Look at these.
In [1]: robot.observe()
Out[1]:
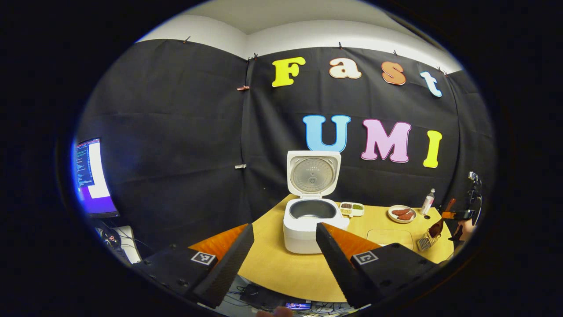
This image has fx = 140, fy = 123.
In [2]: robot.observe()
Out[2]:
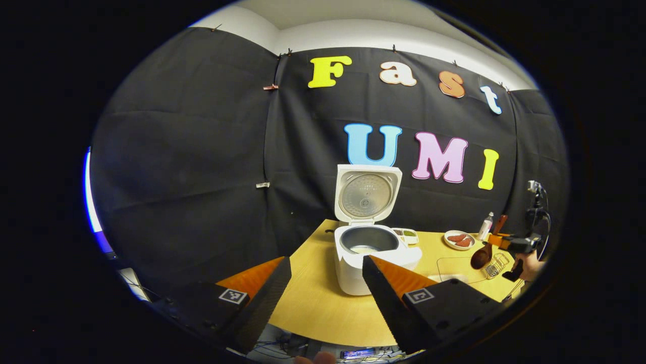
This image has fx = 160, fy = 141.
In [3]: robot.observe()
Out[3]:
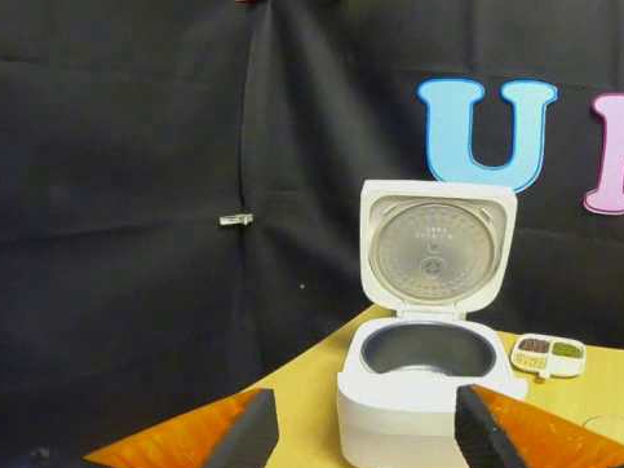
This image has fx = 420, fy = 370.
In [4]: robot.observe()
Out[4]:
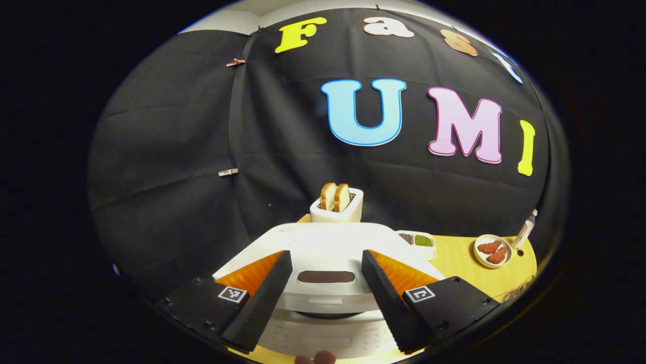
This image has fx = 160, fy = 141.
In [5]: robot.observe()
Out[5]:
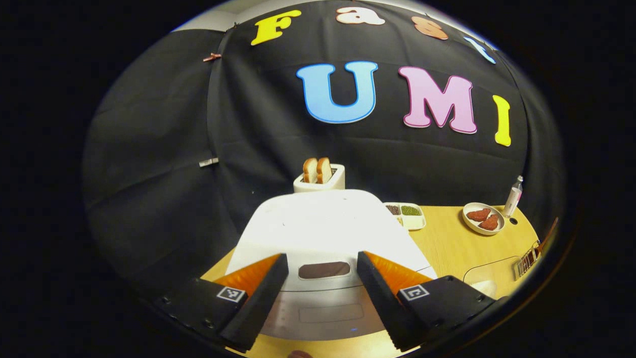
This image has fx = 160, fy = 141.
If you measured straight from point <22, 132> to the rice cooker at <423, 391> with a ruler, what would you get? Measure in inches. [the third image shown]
34.3 in
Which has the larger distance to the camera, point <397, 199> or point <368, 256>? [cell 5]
point <397, 199>
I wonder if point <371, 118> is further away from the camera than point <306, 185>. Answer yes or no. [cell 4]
no
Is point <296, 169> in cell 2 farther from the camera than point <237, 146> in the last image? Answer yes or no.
yes
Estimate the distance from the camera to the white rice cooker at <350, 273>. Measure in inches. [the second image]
14.0 in
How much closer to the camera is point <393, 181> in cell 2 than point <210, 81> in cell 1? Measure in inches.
8.9 in
